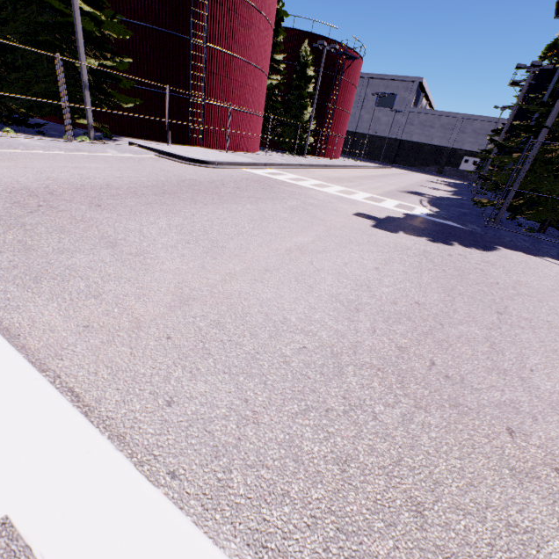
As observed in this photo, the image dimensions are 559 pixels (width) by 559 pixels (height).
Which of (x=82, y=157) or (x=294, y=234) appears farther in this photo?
(x=82, y=157)

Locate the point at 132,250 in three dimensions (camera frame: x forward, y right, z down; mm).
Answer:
(4346, -2272, -440)

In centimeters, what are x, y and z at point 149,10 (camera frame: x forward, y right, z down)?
(1604, -736, -1530)

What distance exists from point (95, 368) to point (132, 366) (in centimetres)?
28

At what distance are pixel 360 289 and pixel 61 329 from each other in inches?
151

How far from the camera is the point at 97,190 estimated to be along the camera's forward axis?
6.94 m

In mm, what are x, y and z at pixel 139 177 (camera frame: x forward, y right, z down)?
(8950, -4452, -3223)

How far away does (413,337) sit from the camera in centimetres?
352

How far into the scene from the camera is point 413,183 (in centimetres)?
2661

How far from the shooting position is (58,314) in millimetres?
2829

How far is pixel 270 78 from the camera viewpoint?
103ft

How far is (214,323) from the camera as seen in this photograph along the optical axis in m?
3.11

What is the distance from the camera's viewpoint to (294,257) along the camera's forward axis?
17.2 ft

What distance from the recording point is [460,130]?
5421cm

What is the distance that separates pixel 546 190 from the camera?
10.1 meters

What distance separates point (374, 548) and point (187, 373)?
1.74 m

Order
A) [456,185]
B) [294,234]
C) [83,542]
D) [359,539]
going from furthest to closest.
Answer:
[456,185] > [294,234] > [359,539] > [83,542]

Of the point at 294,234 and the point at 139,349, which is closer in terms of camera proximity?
the point at 139,349

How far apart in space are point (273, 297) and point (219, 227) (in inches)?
113

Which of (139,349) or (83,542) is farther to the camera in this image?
(139,349)

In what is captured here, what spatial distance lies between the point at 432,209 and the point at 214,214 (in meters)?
11.0

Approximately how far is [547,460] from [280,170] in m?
17.6

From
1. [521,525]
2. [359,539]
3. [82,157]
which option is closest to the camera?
[359,539]
